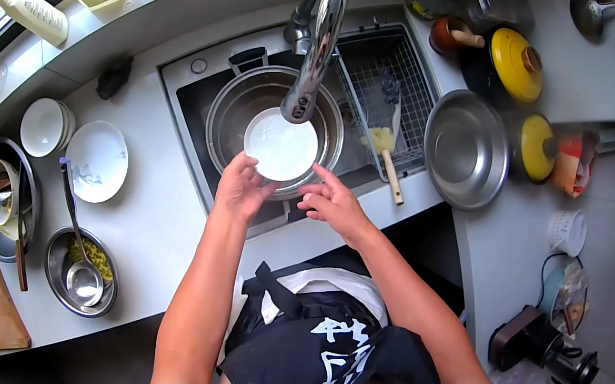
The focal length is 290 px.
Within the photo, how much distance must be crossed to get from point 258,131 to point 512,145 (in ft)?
2.15

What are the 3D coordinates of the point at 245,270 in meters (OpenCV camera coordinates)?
(-0.124, 0.157, 0.567)

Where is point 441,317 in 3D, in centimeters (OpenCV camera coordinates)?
(18.8, 17.0, 34.9)

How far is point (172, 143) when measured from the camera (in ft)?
1.91

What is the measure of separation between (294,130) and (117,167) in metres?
0.39

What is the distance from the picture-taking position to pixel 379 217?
693 mm

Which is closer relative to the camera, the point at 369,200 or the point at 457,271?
the point at 369,200

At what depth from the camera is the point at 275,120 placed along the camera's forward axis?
51.3 centimetres

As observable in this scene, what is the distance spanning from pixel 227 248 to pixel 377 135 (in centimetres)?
50.9

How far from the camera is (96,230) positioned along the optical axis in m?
0.56

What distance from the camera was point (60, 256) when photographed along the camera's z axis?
0.52 metres

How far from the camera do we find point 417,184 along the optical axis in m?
0.69

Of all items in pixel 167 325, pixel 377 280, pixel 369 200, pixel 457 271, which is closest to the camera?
pixel 167 325

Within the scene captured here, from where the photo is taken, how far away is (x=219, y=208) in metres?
0.44

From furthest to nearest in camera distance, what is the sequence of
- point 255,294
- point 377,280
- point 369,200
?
1. point 369,200
2. point 255,294
3. point 377,280

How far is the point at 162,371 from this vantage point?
0.875 ft

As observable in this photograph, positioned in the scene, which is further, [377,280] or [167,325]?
[377,280]

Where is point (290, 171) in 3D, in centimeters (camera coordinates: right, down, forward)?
(-2.9, -3.5, 51.2)

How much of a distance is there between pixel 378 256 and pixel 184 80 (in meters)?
0.54

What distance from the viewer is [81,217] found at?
0.54 m

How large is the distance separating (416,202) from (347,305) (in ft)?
1.22

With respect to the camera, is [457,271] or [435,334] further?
[457,271]

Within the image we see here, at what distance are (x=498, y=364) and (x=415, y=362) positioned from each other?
867mm
